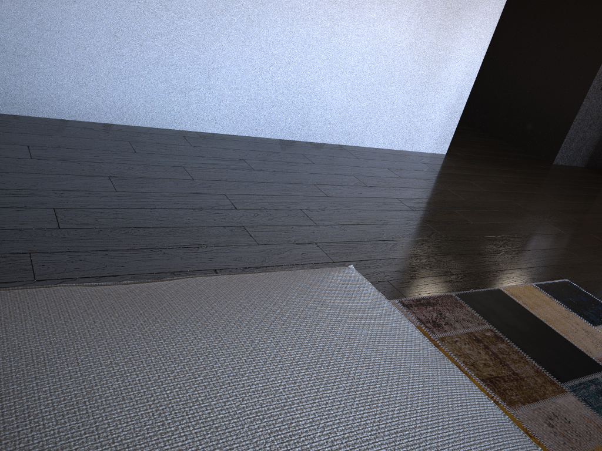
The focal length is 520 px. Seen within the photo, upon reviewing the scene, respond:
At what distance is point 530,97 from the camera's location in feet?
17.2

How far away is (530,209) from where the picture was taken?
3425 millimetres

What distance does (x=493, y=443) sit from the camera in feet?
2.69

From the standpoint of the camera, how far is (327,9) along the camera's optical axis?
310 cm

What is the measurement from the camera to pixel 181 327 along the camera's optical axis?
2.76 feet

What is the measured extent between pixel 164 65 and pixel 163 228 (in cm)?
126

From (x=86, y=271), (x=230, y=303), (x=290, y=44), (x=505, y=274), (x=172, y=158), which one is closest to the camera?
(x=230, y=303)

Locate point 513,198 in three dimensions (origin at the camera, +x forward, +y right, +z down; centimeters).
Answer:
(356, 145, -21)

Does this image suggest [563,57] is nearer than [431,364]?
No

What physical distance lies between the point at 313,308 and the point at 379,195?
1.97 meters

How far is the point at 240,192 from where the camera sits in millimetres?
2425

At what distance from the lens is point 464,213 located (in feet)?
9.85

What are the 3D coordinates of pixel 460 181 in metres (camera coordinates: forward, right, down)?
(3.62, 1.10, -0.33)

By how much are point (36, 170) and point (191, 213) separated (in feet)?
2.12

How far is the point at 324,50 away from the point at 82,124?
149cm

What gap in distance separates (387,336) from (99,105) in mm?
2292

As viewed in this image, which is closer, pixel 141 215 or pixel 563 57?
pixel 141 215

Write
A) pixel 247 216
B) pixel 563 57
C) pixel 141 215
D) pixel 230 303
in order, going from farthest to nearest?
pixel 563 57
pixel 247 216
pixel 141 215
pixel 230 303

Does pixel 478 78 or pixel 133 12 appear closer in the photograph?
pixel 133 12

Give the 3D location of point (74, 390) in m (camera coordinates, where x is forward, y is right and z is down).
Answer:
(0.67, -0.29, 0.21)

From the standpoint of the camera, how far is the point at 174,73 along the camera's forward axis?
2.85 meters

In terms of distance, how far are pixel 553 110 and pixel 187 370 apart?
5.21 metres

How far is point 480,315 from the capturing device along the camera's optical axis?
1.95 meters
